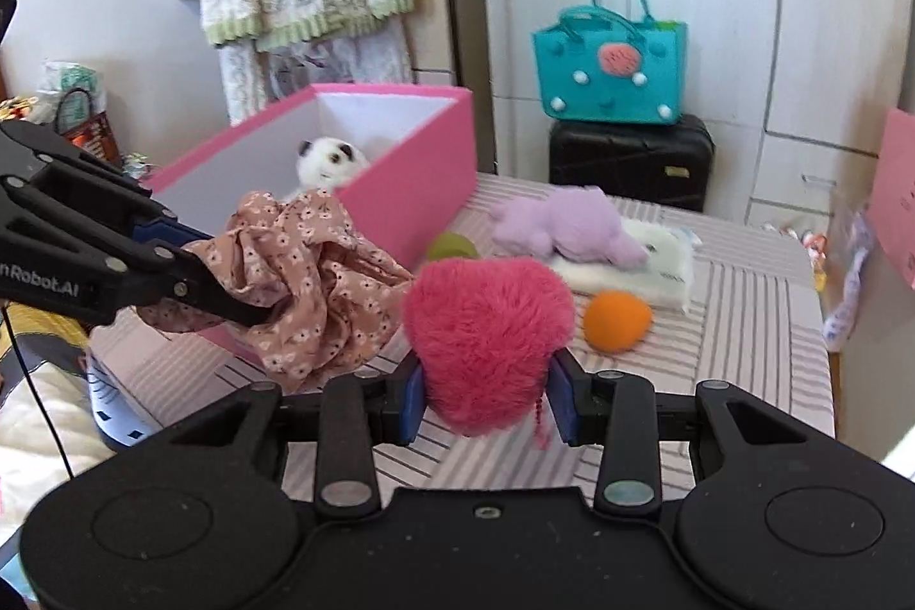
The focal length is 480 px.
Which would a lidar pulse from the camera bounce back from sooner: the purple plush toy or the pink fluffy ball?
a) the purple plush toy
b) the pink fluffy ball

b) the pink fluffy ball

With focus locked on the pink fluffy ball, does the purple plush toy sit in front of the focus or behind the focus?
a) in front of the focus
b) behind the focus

b) behind the focus

